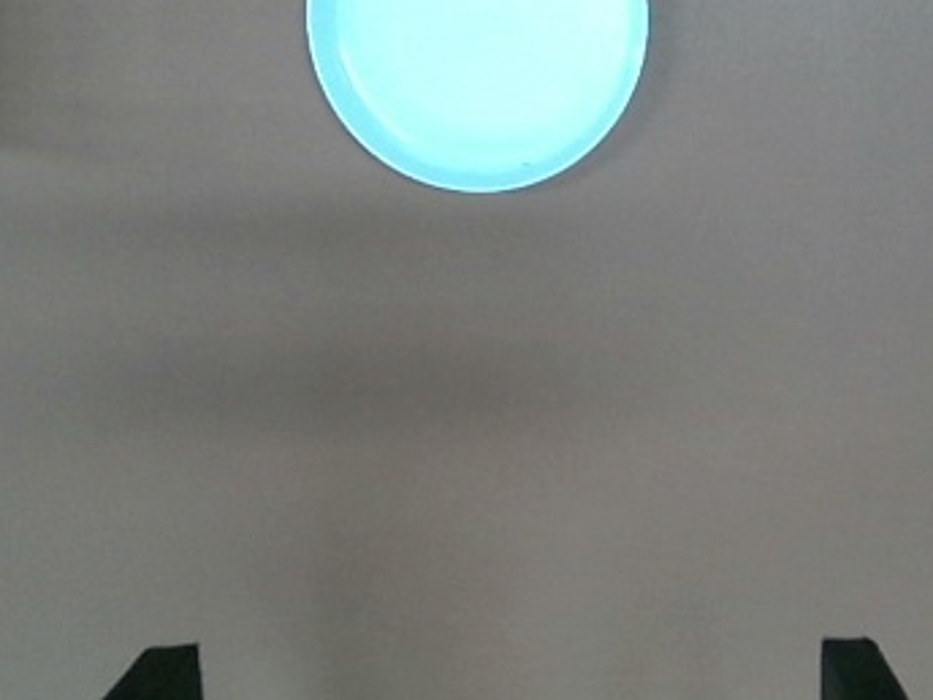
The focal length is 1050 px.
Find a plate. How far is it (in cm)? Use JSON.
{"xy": [475, 9], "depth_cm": 57.4}
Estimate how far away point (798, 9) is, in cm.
57.5
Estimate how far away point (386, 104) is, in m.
0.584
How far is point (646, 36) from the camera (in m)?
0.571
